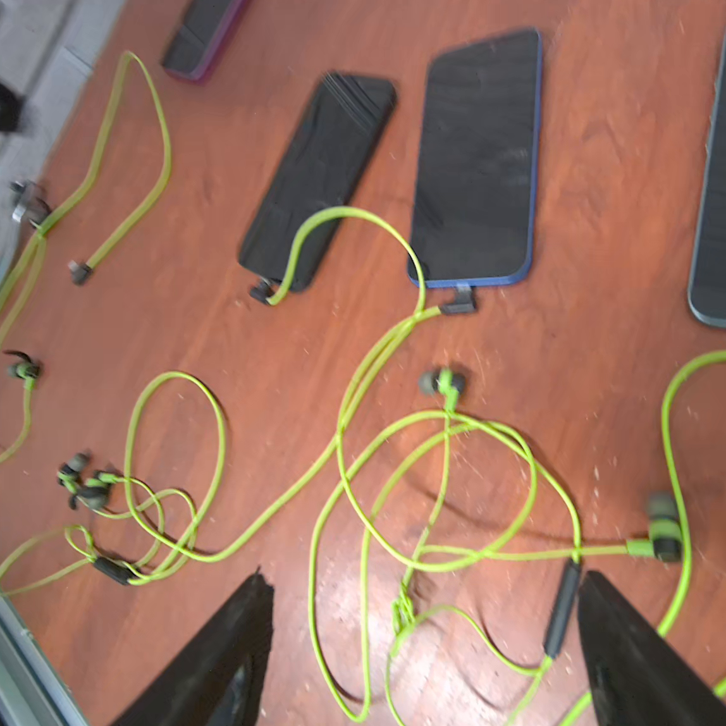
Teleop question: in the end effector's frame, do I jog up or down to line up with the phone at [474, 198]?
up
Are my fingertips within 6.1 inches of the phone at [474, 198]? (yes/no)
no
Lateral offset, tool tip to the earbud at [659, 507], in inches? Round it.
right by 4 inches
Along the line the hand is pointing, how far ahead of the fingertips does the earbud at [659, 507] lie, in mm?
around 65 millimetres
